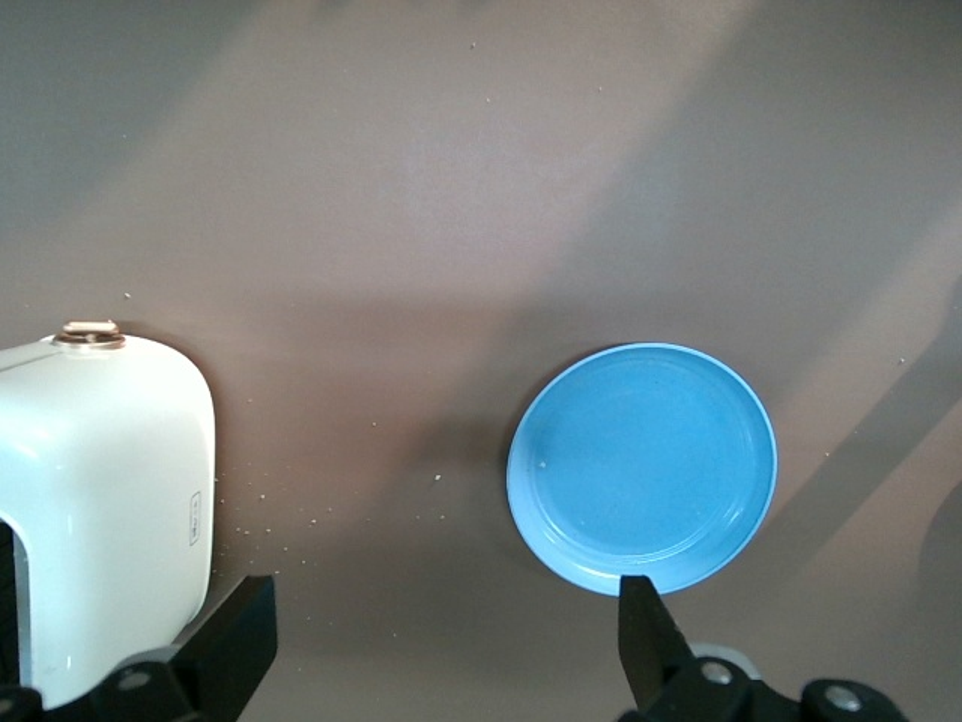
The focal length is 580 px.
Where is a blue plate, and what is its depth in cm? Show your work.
Location: (642, 462)
Endpoints: (508, 469), (776, 469)
Span in the image = 776 - 508 = 268 px
Physical span ≈ 19.8 cm
Distance = focal length · physical span / span in the image = 580 · 19.8 / 268 = 42.9 cm
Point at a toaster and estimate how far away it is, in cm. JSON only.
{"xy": [105, 409], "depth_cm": 30.8}
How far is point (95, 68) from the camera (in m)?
0.381
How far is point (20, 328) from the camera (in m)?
0.414
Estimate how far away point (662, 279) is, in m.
0.422
